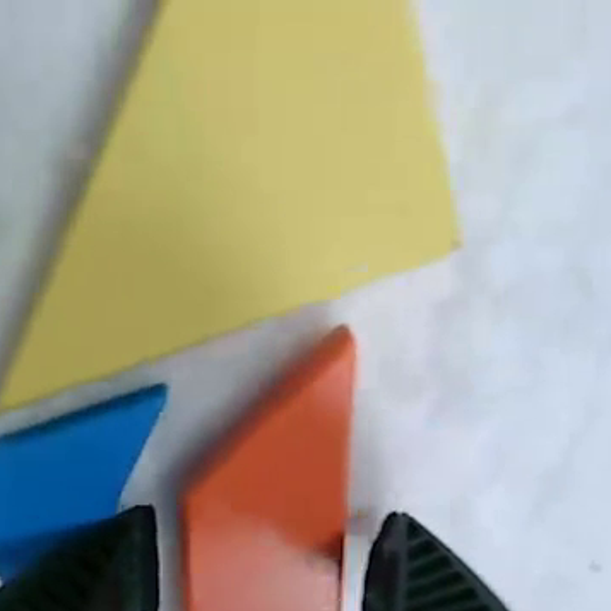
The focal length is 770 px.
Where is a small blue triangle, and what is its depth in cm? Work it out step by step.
Position in the image: (59, 476)
Endpoints: (51, 420), (101, 519)
Size in the image = √((101 - 51)² + (519 - 420)²) = 111 px
Physical size ≈ 1.7 cm
Depth = focal length · physical size / size in the image = 770 · 1.7 / 111 = 11.8 cm
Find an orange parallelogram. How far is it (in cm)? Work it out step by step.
Position in the image: (278, 486)
Endpoints: (182, 539), (343, 548)
Size in the image = √((343 - 182)² + (548 - 539)²) = 161 px
Physical size ≈ 2.5 cm
Depth = focal length · physical size / size in the image = 770 · 2.5 / 161 = 12.0 cm
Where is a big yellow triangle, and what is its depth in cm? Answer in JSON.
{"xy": [262, 178], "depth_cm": 9.6}
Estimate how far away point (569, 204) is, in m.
0.104
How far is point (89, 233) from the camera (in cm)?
9.8
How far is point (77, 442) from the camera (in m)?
0.110
